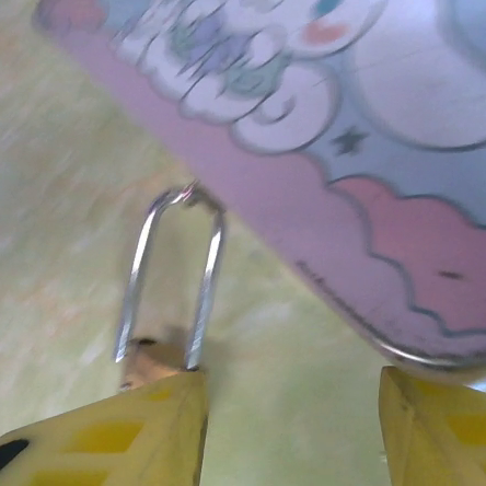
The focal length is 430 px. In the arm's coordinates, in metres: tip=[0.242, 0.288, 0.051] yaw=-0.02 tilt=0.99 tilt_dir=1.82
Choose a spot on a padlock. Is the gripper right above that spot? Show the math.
Padlock: at (146, 360)
Where the gripper would land: (343, 407)
Error right in the image ≈ -0.060 m
Error up in the image ≈ 0.016 m
Image right, in the arm's axes = (cos(yaw), sin(yaw)) = (cos(-0.02), sin(-0.02)) = (1.000, -0.020)
Image up, in the arm's axes = (-sin(yaw), cos(yaw)) = (0.020, 1.000)
Move = error right × image right + error up × image up = -0.060 × (1.000, -0.020) + 0.016 × (0.020, 1.000) = (-0.060, 0.017) m
Target = tip + move = (0.242, 0.288) + (-0.060, 0.017) = (0.182, 0.305) m
Length of the move = √((-0.060)² + 0.017²) = 0.062 m
Lined up (within 0.02 m)? 0.062 ≥ 0.02, so no
